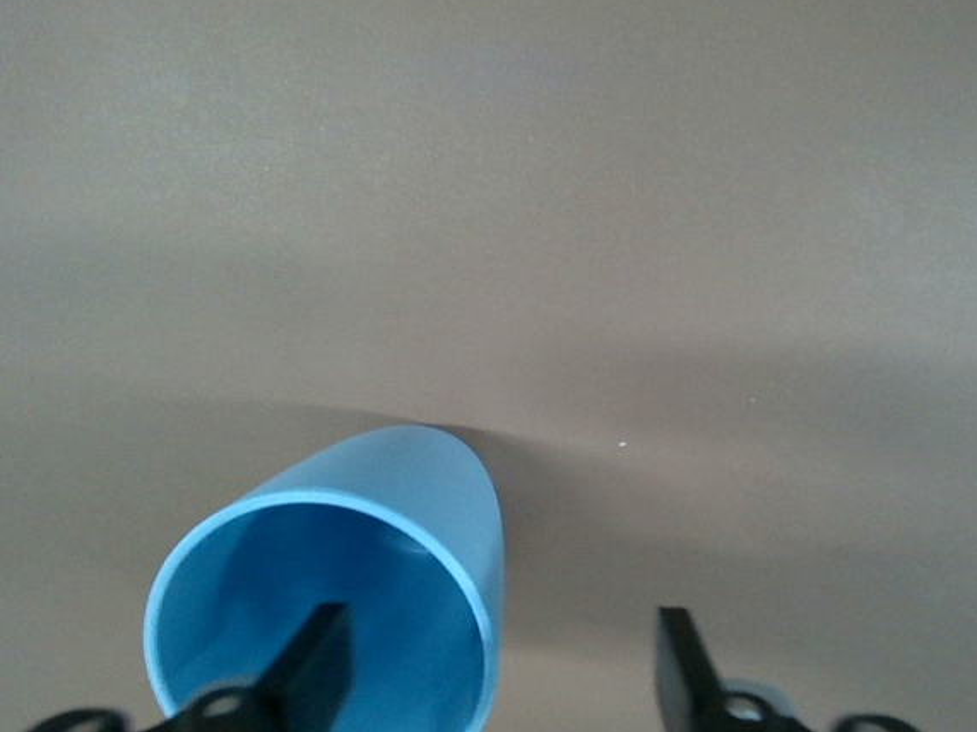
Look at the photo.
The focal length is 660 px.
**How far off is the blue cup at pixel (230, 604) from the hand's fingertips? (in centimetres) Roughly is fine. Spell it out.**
Seven centimetres.

